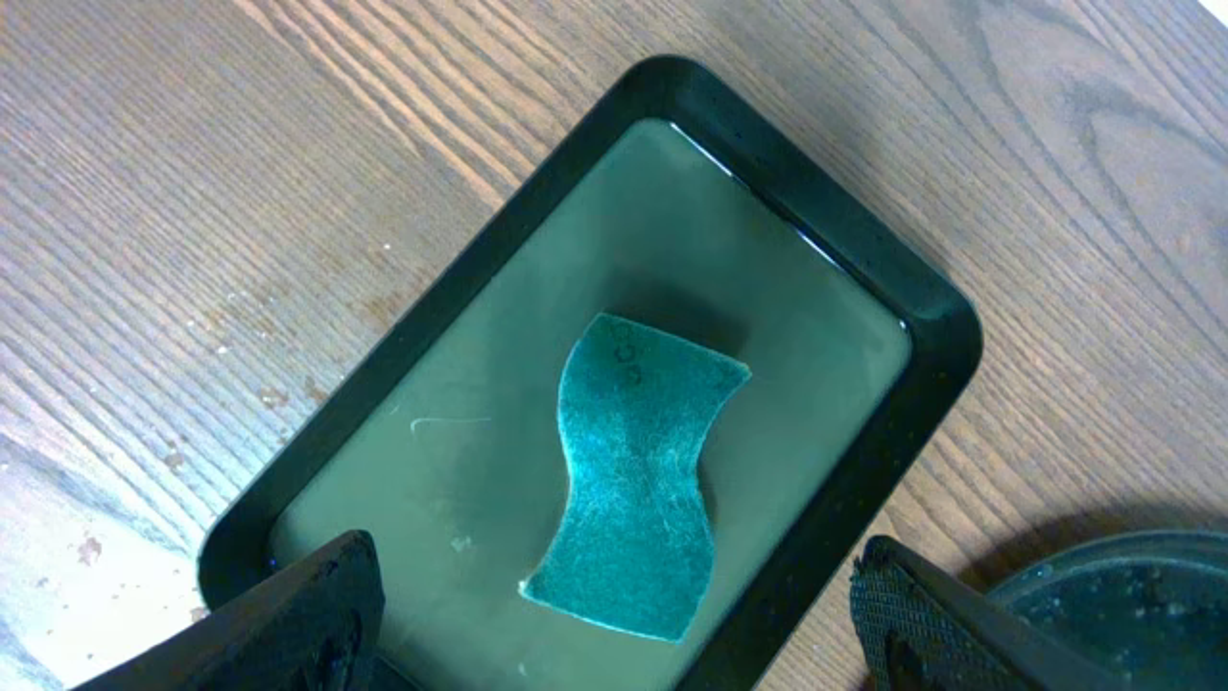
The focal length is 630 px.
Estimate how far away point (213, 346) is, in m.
0.251
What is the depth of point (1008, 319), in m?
0.305
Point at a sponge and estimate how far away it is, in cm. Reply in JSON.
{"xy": [634, 478], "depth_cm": 24.1}
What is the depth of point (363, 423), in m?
0.255
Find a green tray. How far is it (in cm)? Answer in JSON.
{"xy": [921, 329], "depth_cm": 28.7}
